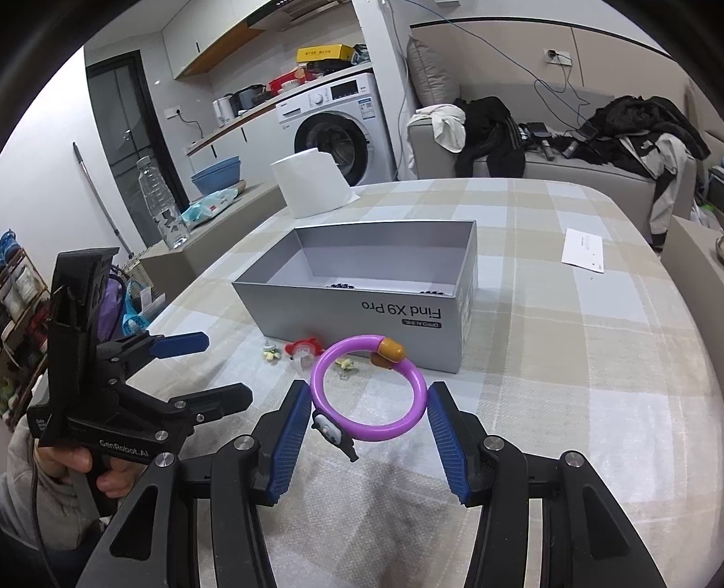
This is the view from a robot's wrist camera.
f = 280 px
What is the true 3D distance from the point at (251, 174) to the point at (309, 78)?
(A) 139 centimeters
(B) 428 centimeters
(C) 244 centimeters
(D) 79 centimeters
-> D
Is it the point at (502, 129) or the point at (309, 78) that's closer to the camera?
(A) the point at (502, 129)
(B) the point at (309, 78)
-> A
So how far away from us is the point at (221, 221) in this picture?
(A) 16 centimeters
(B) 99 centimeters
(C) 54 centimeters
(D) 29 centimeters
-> C
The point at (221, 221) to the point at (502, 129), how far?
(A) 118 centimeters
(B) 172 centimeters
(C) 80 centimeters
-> A
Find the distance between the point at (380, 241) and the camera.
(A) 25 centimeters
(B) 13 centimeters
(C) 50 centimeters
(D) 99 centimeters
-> A
